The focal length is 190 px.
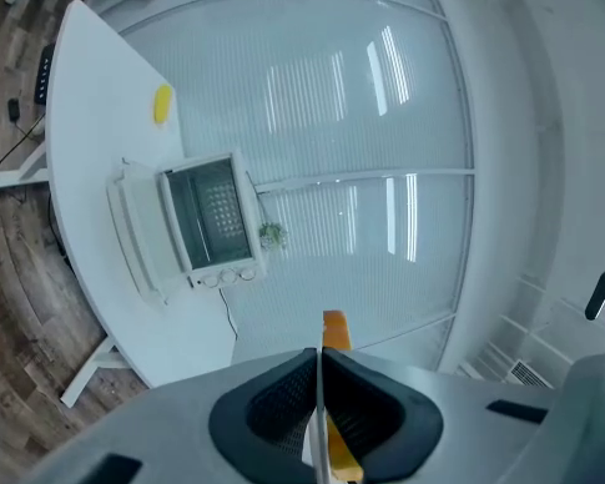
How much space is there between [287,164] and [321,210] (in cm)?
26.0

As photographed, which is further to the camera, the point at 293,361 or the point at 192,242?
the point at 192,242

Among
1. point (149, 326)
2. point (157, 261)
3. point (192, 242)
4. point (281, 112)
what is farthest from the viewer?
point (281, 112)

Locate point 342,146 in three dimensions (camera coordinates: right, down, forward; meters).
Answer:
(0.180, -0.443, 0.815)

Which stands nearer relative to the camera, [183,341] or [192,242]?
[183,341]

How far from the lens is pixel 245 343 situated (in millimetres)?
1026

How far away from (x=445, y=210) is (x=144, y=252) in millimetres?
1407

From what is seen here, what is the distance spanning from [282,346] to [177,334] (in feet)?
2.504

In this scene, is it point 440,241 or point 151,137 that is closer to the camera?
point 151,137

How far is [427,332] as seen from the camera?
126.7 centimetres

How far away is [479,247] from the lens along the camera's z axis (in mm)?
1088

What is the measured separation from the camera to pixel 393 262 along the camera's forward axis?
1026 millimetres

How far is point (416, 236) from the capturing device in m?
1.003

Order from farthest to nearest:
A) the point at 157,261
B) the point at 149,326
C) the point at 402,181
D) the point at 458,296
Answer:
the point at 458,296 > the point at 402,181 > the point at 157,261 > the point at 149,326

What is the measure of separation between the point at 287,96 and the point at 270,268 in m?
0.803

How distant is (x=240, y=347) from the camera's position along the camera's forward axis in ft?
3.374

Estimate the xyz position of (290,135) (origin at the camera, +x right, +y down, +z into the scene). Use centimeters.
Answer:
(-5.7, -46.8, 77.4)

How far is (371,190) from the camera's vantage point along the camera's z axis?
89.1cm

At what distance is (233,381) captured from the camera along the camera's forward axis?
64mm

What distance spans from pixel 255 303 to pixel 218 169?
68.2 cm

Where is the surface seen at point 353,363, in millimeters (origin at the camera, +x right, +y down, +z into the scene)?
(24, 59, 78)

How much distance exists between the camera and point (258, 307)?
0.973m

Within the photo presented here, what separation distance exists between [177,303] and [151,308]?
121mm
